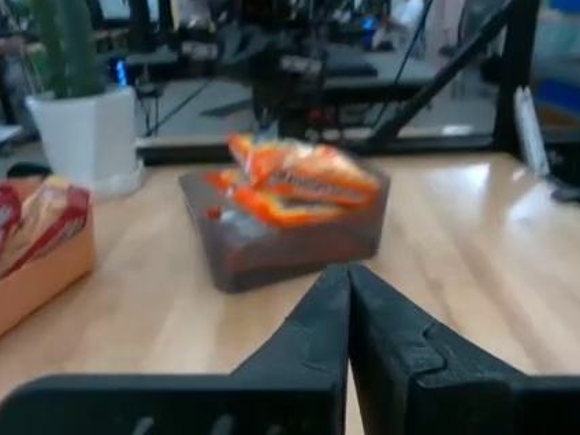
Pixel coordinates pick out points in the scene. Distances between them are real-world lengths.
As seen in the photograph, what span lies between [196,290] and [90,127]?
11.96 inches

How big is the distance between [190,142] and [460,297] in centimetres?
59.0

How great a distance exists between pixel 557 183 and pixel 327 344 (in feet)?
2.147

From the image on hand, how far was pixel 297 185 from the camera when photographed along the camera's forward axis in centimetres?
40.3

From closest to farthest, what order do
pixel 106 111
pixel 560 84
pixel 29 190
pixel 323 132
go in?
pixel 29 190, pixel 106 111, pixel 323 132, pixel 560 84

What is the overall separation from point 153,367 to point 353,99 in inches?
35.21

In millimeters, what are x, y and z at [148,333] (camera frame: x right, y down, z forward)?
(-116, 95, 368)

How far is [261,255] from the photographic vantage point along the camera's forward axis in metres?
0.400

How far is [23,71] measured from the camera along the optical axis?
4.209 m

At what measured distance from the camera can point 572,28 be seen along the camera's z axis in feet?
8.608

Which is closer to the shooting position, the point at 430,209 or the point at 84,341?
the point at 84,341

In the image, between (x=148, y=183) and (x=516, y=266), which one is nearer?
(x=516, y=266)

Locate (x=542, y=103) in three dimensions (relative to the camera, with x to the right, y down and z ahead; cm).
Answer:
(164.9, -74.6, 280.6)

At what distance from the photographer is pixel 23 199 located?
0.407 m

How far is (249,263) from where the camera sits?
40.0cm

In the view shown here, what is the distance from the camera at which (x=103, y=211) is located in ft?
1.981

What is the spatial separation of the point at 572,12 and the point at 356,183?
2.635 meters

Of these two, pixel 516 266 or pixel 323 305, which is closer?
pixel 323 305

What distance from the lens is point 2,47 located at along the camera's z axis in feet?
12.322

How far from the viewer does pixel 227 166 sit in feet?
2.480

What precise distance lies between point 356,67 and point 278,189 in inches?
33.57

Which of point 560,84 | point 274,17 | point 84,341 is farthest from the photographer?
point 560,84

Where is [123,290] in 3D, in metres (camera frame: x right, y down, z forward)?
(-0.158, 0.070, 0.427)
